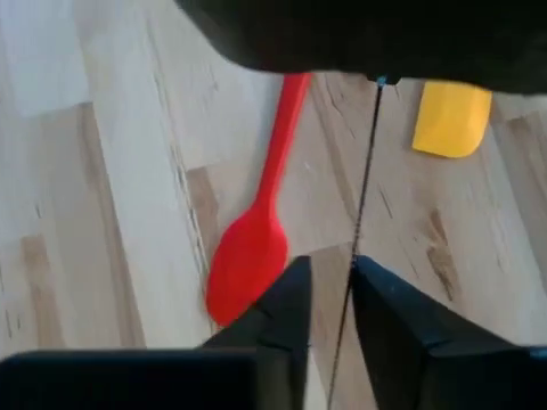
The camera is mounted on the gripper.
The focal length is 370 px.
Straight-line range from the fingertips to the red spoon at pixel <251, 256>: 4 inches.
